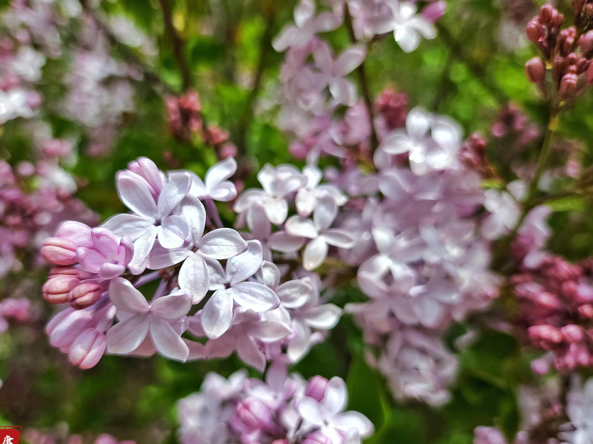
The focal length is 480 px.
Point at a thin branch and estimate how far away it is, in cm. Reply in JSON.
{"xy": [530, 192], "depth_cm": 11.4}
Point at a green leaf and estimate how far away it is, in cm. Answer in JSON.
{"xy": [367, 392], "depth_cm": 11.3}
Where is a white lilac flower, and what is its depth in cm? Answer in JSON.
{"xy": [196, 250], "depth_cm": 8.0}
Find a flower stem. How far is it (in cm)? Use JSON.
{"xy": [363, 83], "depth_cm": 12.2}
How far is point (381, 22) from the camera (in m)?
0.11
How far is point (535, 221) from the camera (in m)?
0.13
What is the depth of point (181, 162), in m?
0.13
